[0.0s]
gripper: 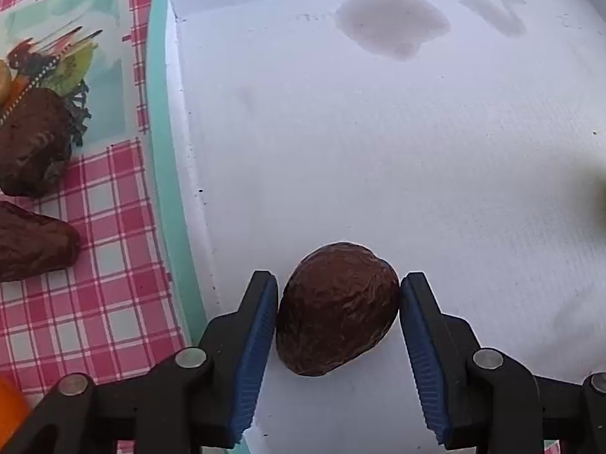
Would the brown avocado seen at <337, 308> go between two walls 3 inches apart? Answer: yep
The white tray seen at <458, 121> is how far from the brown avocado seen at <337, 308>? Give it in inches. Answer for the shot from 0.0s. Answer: ~4.1 inches
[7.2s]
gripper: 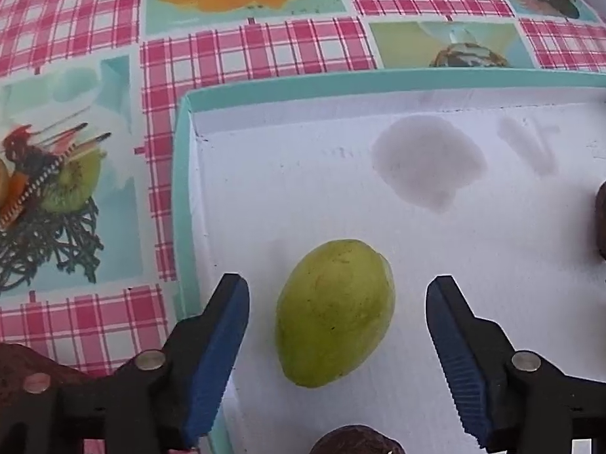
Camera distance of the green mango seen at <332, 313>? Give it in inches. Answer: ~4.7 inches
